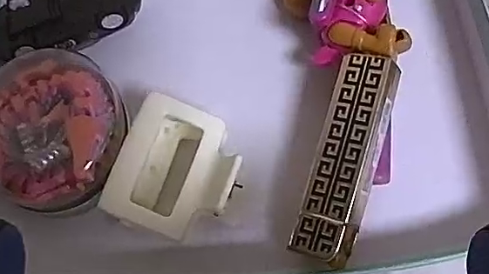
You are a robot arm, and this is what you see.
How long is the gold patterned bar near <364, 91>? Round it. 3 inches or so.
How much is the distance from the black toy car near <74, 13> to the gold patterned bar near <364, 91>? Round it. The distance is about 5 inches.
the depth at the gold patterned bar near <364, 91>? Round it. Approximately 8 inches.
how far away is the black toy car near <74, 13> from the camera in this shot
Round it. I'd say 9 inches.
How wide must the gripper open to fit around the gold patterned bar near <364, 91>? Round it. 1 inch wide.
